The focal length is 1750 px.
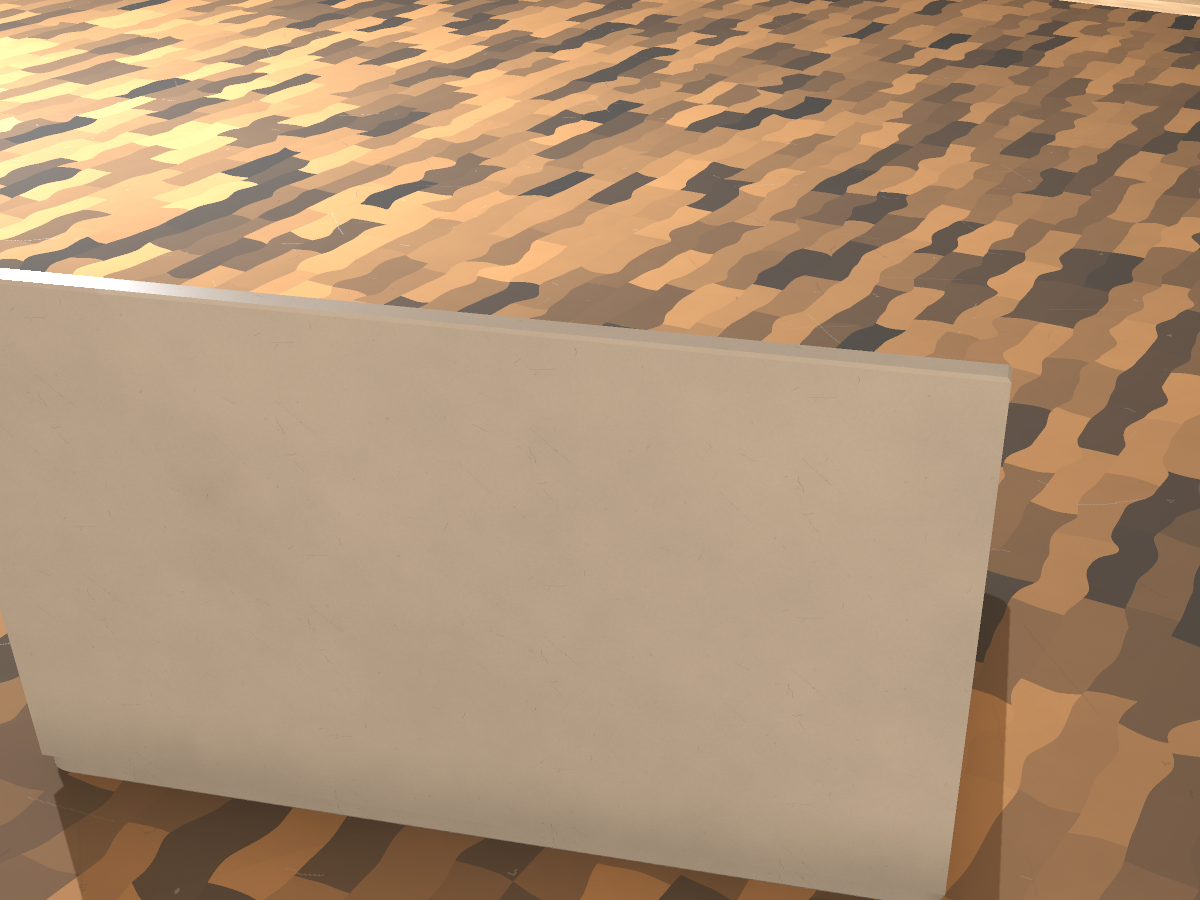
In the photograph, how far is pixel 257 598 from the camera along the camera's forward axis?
0.539m

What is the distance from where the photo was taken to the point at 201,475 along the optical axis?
1.691ft

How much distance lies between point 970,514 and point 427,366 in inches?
5.93

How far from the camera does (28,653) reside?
577 millimetres

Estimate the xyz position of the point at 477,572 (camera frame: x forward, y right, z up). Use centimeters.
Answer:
(51.3, -3.6, -3.6)

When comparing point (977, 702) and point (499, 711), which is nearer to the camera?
point (499, 711)

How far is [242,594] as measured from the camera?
54.0 centimetres

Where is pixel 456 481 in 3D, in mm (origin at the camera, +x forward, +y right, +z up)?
(495, -41, -9)

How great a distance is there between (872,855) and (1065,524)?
28.3 cm

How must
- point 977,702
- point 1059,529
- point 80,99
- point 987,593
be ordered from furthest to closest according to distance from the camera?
point 80,99
point 1059,529
point 987,593
point 977,702

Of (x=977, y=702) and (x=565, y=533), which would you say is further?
(x=977, y=702)

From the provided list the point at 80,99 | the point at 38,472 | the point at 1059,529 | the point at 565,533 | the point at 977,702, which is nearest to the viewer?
the point at 565,533

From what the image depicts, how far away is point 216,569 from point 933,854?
0.776 feet

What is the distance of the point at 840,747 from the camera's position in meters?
0.519

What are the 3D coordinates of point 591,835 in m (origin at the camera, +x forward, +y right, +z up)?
(0.566, -0.003, -0.125)

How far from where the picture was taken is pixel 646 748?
1.764ft

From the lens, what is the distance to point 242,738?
0.577 metres

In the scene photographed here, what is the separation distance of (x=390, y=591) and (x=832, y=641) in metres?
0.132

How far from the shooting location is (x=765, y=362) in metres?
0.449

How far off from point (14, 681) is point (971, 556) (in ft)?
1.241

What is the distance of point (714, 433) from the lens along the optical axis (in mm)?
466

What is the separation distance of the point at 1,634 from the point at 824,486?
1.233 ft

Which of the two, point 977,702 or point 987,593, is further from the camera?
point 987,593
